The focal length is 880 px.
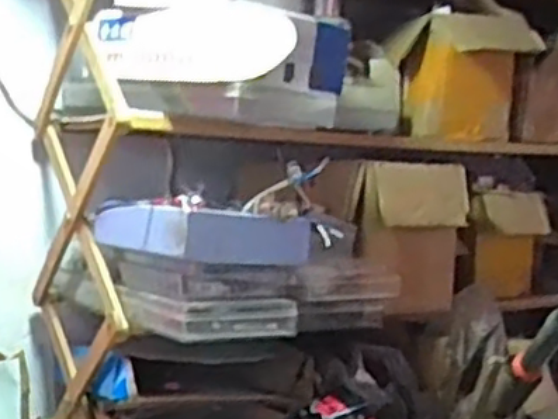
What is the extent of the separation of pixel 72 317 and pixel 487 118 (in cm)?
49.7

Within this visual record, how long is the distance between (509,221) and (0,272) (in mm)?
569

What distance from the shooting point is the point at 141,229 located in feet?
2.472

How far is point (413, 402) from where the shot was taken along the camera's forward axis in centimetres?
89.6

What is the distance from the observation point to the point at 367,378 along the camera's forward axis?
850 mm

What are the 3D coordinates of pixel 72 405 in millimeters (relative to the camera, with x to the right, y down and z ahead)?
(-207, 196, 858)

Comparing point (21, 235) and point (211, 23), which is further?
point (21, 235)

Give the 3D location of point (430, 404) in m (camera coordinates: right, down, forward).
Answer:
(0.155, 0.199, 0.897)

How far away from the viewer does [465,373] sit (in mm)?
930

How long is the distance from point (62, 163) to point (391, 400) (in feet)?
1.326

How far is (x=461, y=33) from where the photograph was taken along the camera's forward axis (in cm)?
91.7

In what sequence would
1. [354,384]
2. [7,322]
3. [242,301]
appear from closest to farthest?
[242,301] < [354,384] < [7,322]

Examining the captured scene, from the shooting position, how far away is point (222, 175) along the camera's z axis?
3.201 feet

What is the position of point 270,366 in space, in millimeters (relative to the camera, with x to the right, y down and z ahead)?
(-9, 159, 882)

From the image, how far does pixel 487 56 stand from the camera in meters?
0.931

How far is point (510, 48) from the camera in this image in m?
0.927

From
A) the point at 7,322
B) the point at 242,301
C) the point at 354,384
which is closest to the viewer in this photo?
the point at 242,301

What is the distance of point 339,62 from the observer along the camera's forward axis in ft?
2.565

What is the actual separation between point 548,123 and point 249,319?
1.575 ft

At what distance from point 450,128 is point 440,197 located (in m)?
0.115

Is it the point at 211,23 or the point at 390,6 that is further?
the point at 390,6

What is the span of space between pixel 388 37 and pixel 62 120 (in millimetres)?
364
